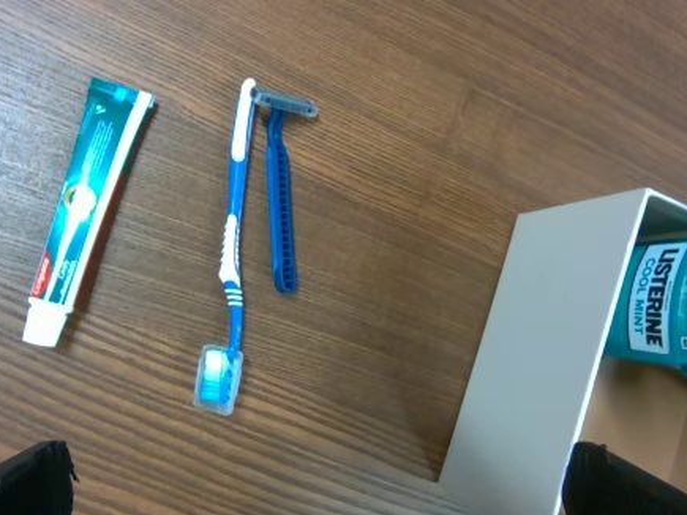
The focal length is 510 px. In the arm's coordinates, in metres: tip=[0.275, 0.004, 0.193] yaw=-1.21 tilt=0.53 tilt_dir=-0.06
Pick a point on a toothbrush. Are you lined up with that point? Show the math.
Toothbrush: at (220, 365)
Spot straight below the gripper: (235, 353)
Gap right in the image: about -0.008 m
Gap up in the image: about -0.007 m
Image right, in the arm's axes = (cos(yaw), sin(yaw)) = (cos(-1.21), sin(-1.21)) = (0.353, -0.936)
Image up, in the arm's axes = (-sin(yaw), cos(yaw)) = (0.936, 0.353)
Move = gap right * image right + gap up * image up = -0.008 * (0.353, -0.936) + (-0.007) * (0.936, 0.353) = (-0.009, 0.005) m
Goal = tip + move = (0.275, 0.004) + (-0.009, 0.005) = (0.266, 0.009) m
Length of the move = sqrt((-0.009)^2 + 0.005^2) = 0.010 m
Lined up (within 0.02 m)? 0.010 < 0.02, so yes
